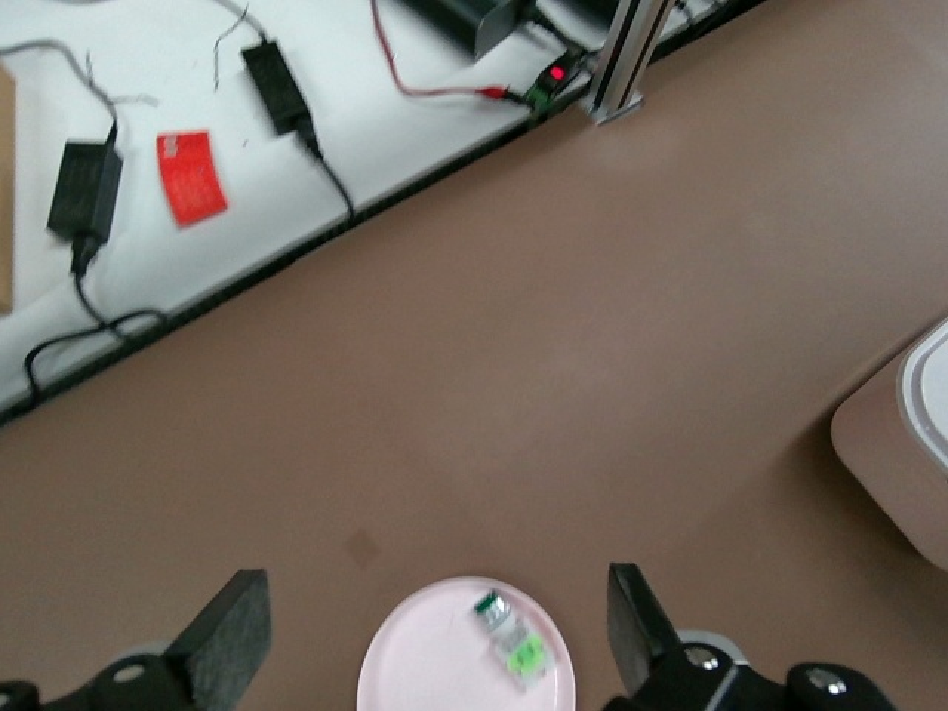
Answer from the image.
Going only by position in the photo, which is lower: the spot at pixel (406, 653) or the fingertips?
the spot at pixel (406, 653)
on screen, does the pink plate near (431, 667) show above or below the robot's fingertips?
below
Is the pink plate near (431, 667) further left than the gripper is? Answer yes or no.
yes
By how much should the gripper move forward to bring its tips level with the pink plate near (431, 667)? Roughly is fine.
around 12 inches
